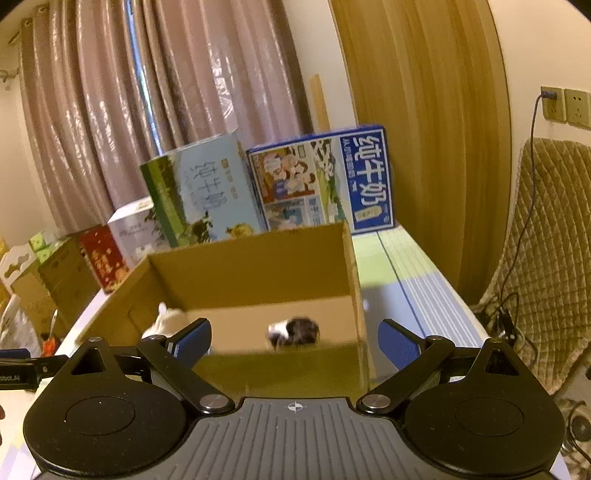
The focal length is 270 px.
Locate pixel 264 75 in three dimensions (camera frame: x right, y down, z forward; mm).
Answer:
(-154, -925, 1197)

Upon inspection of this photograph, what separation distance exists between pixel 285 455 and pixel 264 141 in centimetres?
149.1

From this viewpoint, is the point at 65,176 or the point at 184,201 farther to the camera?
the point at 65,176

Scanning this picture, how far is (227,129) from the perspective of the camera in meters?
1.28

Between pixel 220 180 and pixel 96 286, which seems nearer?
pixel 220 180

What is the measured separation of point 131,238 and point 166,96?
103.8 cm

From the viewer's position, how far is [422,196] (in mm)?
666

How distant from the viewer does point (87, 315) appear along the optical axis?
537 mm

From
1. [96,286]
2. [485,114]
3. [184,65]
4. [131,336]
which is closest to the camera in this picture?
[131,336]

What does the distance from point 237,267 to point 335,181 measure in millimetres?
269

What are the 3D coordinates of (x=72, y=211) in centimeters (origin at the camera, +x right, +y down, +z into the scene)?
(-153.9, -30.4, 144.4)

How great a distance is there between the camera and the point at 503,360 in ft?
0.21

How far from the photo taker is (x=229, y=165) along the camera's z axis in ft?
1.60

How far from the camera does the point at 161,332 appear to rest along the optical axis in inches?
13.84

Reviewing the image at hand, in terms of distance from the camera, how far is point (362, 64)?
0.51 m

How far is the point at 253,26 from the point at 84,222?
1.62 m

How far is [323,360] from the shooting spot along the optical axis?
198 millimetres

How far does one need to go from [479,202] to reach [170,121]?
1420 mm

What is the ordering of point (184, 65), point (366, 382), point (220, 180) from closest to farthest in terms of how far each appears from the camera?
point (366, 382) → point (220, 180) → point (184, 65)

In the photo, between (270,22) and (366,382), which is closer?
(366,382)

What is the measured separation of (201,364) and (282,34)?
1.48m

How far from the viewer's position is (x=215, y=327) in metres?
0.43

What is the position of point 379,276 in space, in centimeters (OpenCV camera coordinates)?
(14.7, 3.5, 46.2)
